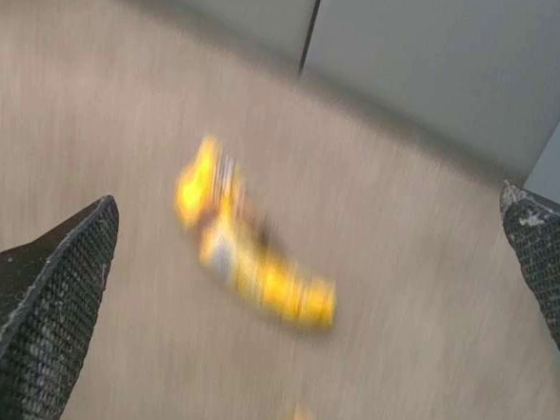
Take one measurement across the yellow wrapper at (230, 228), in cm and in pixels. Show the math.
Physical size ≈ 20.7 cm
Edge pixels: (183, 170), (312, 330)
Size in pixels = √((312 - 183)² + (330 - 170)²) = 206 px
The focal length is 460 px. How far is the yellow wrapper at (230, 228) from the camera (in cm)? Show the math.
Distance from the camera = focal length × physical size / size in pixels = 460 × 20.7 / 206 = 46.2 cm
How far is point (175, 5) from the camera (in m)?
0.805
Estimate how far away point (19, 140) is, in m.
0.503
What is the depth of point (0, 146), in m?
0.488
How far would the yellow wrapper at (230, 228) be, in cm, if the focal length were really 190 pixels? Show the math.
Distance from the camera = focal length × physical size / size in pixels = 190 × 20.7 / 206 = 19.1 cm
